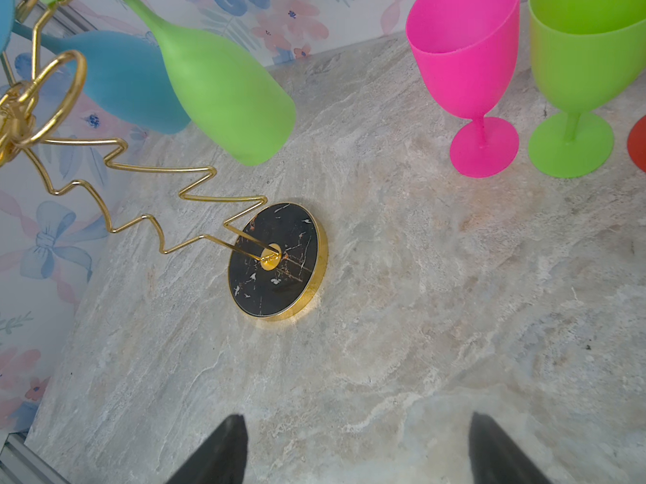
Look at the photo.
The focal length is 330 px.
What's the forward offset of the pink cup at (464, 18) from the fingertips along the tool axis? Approximately 0.268 meters.
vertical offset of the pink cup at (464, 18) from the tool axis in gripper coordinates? Up: 0.126 meters.
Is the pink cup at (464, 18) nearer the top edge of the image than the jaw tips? Yes.
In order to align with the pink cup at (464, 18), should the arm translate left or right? Right.
